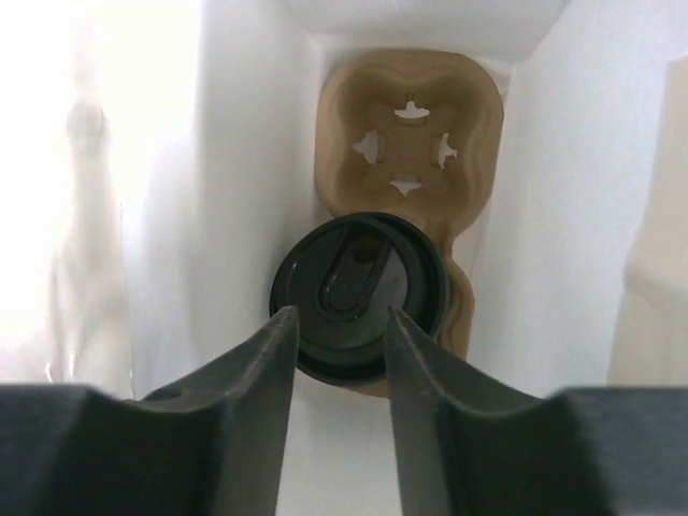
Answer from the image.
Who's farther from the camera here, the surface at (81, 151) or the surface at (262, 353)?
The surface at (81, 151).
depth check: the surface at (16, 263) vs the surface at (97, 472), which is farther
The surface at (16, 263).
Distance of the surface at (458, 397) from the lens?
0.072 m.
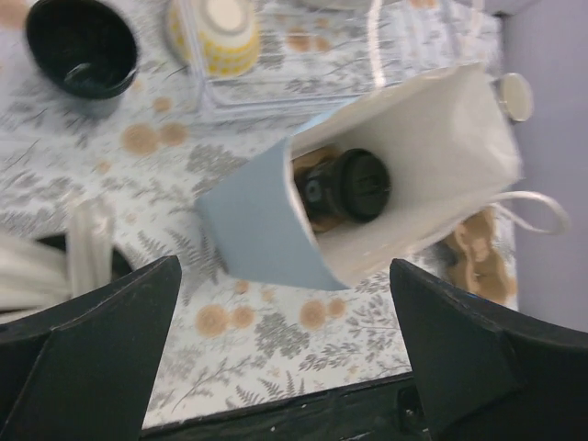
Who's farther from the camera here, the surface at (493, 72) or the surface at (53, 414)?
The surface at (493, 72).
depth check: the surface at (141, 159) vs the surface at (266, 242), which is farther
The surface at (141, 159).
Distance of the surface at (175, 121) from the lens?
0.453 m.
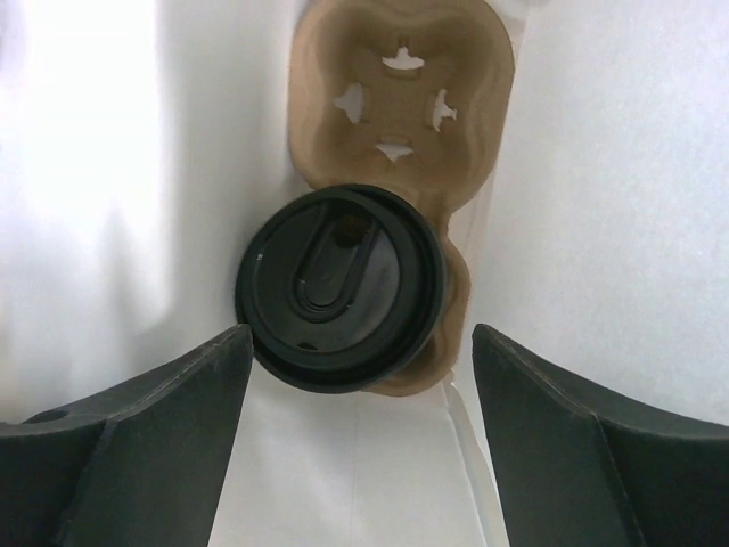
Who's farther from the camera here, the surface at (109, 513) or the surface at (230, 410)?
The surface at (230, 410).
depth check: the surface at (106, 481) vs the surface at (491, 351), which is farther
The surface at (491, 351).
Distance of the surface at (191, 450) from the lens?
0.098 m.
